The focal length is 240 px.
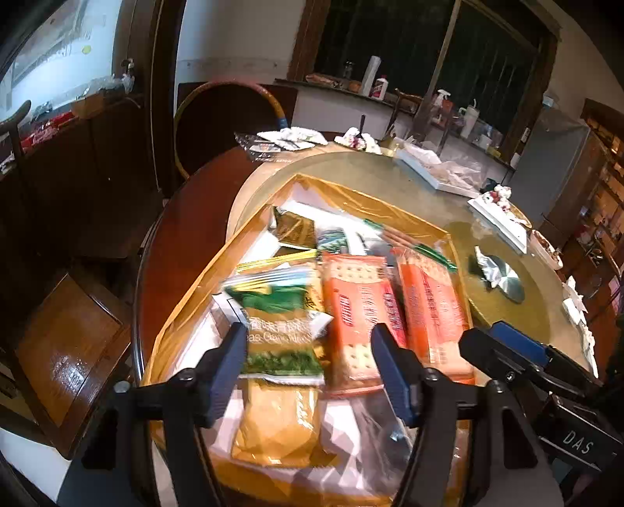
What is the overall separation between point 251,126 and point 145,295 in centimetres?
140.0

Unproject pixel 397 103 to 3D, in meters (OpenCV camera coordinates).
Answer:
(0.536, -0.980, 1.157)

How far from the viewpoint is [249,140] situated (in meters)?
0.526

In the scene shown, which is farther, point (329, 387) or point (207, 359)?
point (329, 387)

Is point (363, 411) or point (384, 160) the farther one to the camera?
point (384, 160)

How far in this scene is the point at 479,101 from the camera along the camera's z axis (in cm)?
110.0

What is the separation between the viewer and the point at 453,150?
52.1 centimetres

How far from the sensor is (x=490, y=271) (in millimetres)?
312

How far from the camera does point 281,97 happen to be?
1.186 m

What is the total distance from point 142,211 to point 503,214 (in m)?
1.218

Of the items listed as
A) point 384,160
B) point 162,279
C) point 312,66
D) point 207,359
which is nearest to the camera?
point 207,359

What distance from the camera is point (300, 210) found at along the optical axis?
1.018ft

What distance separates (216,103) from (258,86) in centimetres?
28.3

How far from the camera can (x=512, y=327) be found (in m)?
0.132

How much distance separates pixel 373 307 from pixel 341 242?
0.290 feet

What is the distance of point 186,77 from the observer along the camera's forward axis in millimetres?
1024

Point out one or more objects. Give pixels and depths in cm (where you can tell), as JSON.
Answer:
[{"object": "yellow box", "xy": [371, 199], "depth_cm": 30.0}, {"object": "wooden seat", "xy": [66, 343]}, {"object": "yellow packet", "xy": [277, 421], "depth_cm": 11.7}, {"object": "round-backed chair", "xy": [230, 117], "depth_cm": 124.1}, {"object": "green pea packet", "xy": [277, 324], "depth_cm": 12.5}]

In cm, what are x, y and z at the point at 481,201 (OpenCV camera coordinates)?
(51.7, -19.1, 57.3)
